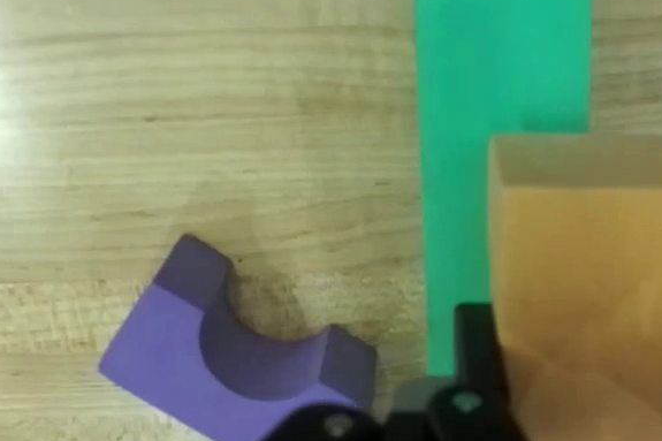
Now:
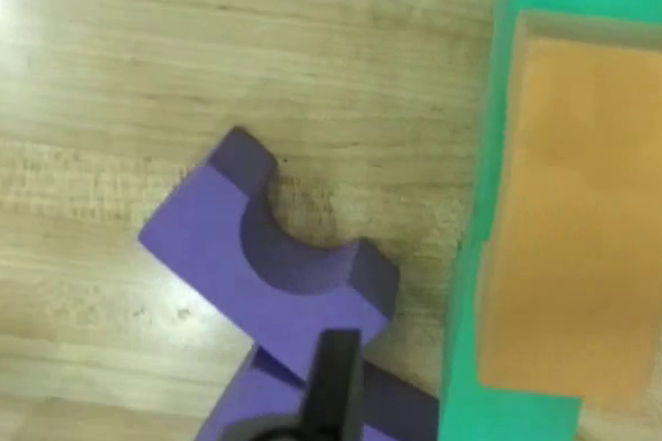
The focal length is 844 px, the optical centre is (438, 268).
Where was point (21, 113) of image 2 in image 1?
out of view
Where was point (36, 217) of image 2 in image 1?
[1, 356]
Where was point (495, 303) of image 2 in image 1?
hidden
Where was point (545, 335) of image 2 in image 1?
hidden
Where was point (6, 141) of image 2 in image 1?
out of view
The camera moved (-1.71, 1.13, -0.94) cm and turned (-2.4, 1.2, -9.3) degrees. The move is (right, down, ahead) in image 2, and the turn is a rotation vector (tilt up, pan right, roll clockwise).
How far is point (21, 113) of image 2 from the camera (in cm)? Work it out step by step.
In image 1: out of view, so can't triangulate
Estimated depth ≈ 28.1 cm
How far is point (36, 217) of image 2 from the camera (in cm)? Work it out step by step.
In image 1: (1, 356)
Lens distortion: small
With the camera's turn undone = (1, 356) rotated by (2.4, -1.2, 9.3) degrees = (-27, 248)
Shift in x = -27 - 36 = -63 px
Pixels from centre = -27 - 438 = -465 px
Depth = (focal length · move right - pixels from centre · move ahead) / shift = (844 · (-1.71) - (-465) · (-0.94)) / (-63) = (-1443.24 - 437.1) / (-63) = -1880.34 / (-63) = 29.8 cm
